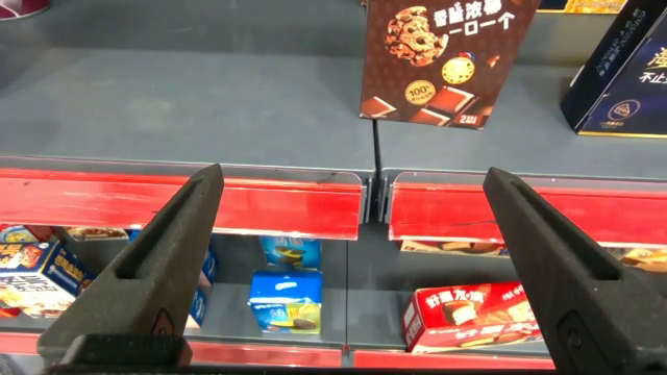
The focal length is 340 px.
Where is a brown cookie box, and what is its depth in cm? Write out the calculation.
Position in the image: (443, 57)
Opposite edges: (365, 54), (512, 65)
Size in the image = sqrt((512 - 365)**2 + (65 - 54)**2) = 147 px
Actual size ~ 8.8 cm
Depth = focal length * actual size / size in the image = 340 * 8.8 / 147 = 20.4 cm
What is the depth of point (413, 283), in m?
0.59
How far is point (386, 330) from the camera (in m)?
0.55
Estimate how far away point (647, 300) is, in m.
0.07
